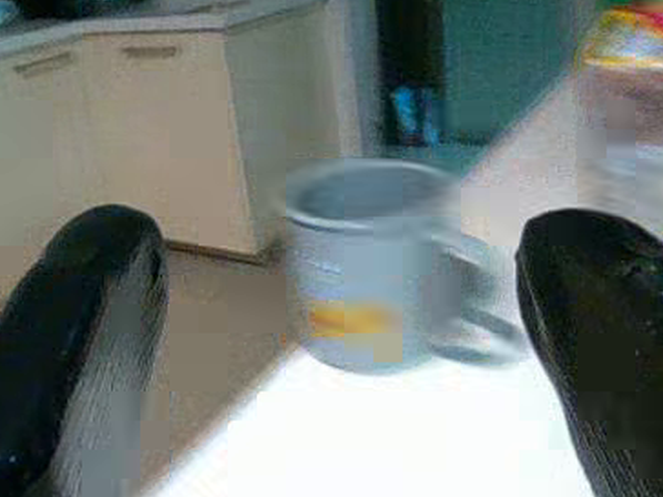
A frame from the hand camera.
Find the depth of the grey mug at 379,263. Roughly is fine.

32 cm from the camera.

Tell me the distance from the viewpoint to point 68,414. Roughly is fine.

The depth is 6 cm.

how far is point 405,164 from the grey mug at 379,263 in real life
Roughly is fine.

7 cm or so.

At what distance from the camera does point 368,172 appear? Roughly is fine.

37 cm, roughly.

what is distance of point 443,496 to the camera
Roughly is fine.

Around 28 cm.

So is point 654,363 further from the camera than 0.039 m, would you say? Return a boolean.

True

